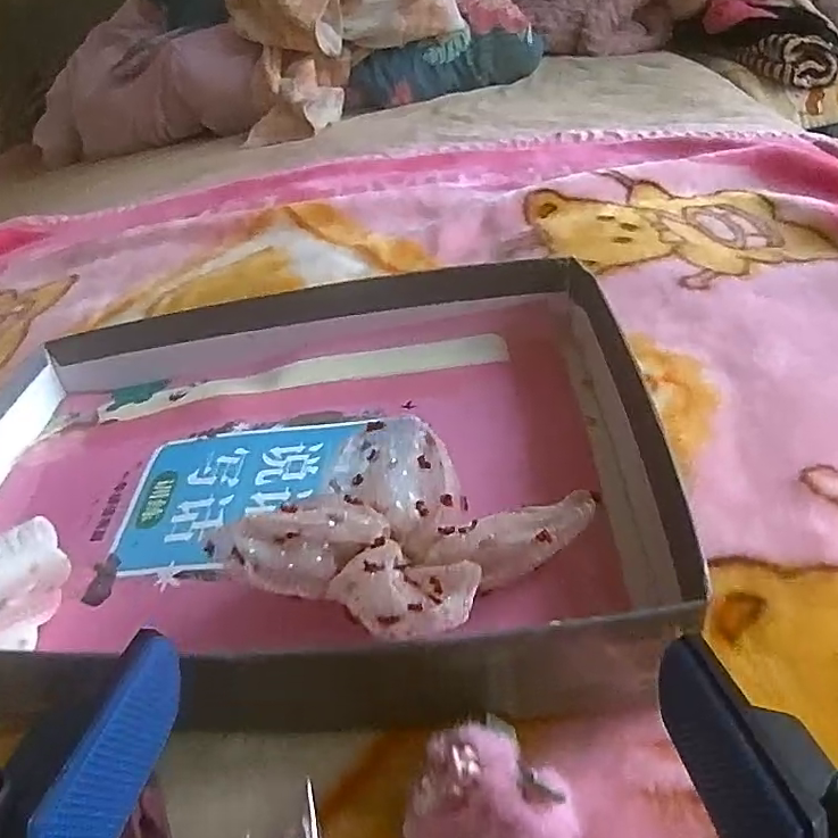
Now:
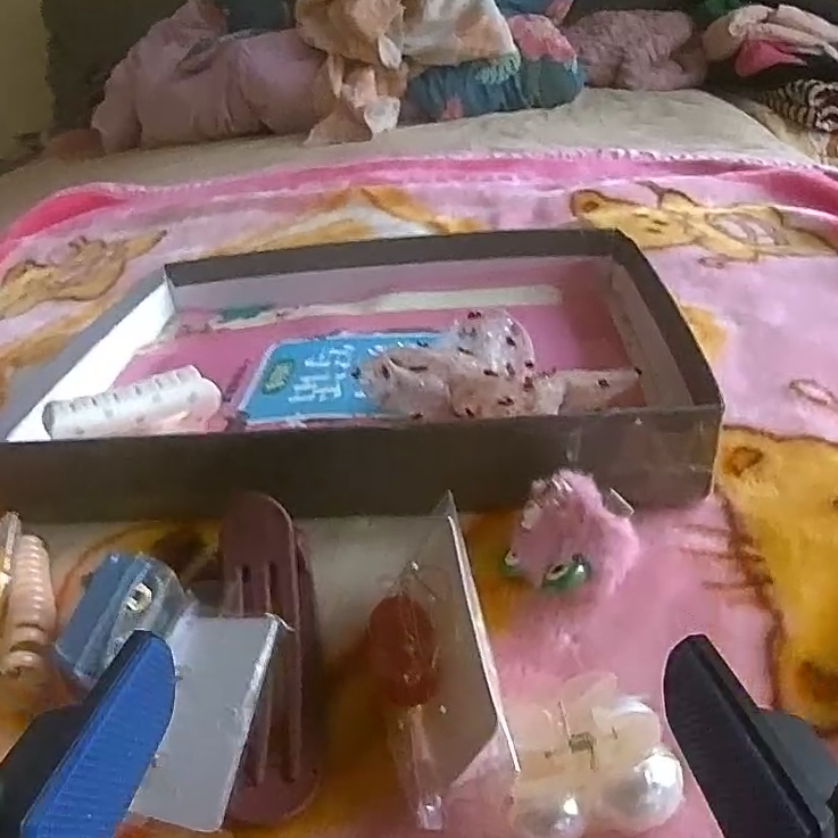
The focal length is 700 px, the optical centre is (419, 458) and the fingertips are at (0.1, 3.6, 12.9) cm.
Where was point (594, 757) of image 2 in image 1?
out of view
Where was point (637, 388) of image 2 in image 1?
[594, 527]
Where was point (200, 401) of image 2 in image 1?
[45, 571]
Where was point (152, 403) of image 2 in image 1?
out of view
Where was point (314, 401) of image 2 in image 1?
[191, 543]
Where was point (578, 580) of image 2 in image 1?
out of view
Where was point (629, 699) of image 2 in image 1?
out of view
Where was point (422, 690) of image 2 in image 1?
out of view
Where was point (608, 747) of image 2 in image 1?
out of view
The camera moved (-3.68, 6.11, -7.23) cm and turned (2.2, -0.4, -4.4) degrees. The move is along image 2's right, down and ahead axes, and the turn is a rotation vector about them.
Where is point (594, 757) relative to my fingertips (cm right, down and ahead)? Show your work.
In image 1: out of view, so can't triangulate
Depth ≈ 15.0 cm
Right of the camera ≈ 4.1 cm
Down from the camera ≈ 7.0 cm
Offset = (right, down, depth) - fingertips = (4.1, 7.0, 15.0) - (0.1, 3.6, 12.9) = (4.0, 3.4, 2.1) cm
Would closing now pinch that exact spot? no
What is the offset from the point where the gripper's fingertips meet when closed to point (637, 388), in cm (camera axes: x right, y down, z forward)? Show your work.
In image 1: (594, 527)
Lens distortion: small
With the camera's turn undone = (594, 527) rotated by (-2.2, 0.4, 4.4) degrees = (593, 568)
Shift in y = 568 - 388 = 180 px
Pixels from centre = 568 - 458 = 110 px
Depth = (focal length * move down - pixels from centre * move ahead) / shift = (700 * 6.11 - 110 * (-7.23)) / 180 = (4277 - (-795.3)) / 180 = 5072.3 / 180 = 28.2 cm
Right of the camera ≈ 9.1 cm
Down from the camera ≈ -3.0 cm
Offset = (right, down, depth) - fingertips = (9.1, -3.0, 28.2) - (0.1, 3.6, 12.9) = (9.0, -6.6, 15.3) cm
Would closing now pinch that exact spot? no
